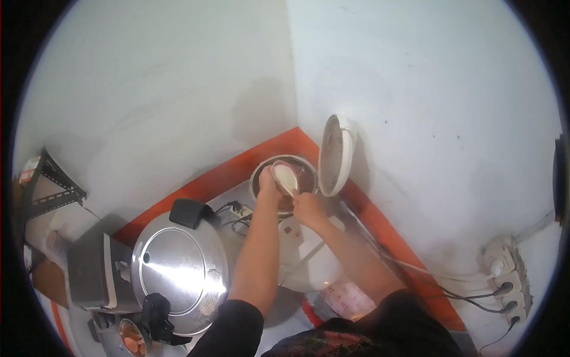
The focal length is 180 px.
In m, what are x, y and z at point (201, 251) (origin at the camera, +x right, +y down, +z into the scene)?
(-0.221, 0.180, 0.389)

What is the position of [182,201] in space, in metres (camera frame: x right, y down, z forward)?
(-0.296, 0.059, 0.433)

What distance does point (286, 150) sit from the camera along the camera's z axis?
0.943 metres

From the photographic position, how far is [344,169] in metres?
0.434

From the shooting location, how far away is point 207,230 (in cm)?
42.3

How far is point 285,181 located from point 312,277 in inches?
11.50

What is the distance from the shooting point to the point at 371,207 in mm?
728

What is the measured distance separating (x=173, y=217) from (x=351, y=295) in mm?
698

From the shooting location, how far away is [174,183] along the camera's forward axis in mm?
668

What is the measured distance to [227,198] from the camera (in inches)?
33.65

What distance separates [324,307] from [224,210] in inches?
25.07

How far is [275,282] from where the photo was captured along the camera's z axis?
1.123ft

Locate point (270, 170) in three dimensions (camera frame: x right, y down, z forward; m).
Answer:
(-0.059, -0.028, 0.535)

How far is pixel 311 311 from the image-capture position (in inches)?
22.49

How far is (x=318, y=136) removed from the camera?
0.722m
